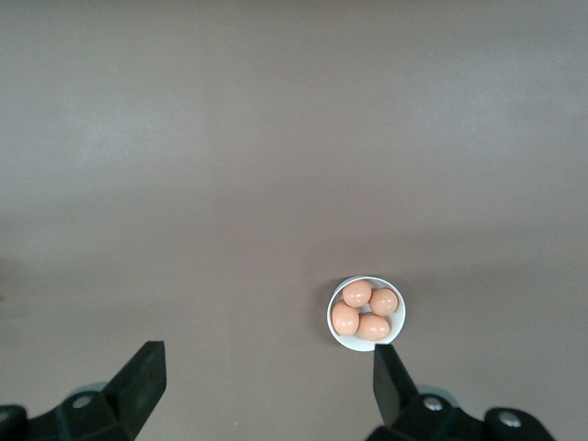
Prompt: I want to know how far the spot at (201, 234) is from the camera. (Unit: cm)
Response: Maybe 56 centimetres.

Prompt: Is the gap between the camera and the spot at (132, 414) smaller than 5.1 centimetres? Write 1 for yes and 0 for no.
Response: 0

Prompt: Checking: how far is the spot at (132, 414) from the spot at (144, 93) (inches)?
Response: 20 inches or so.

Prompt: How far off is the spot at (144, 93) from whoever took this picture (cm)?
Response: 52 centimetres from the camera.

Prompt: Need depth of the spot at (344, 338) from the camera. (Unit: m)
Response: 0.54 metres from the camera.

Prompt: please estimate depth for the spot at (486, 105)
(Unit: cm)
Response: 54 centimetres or so.

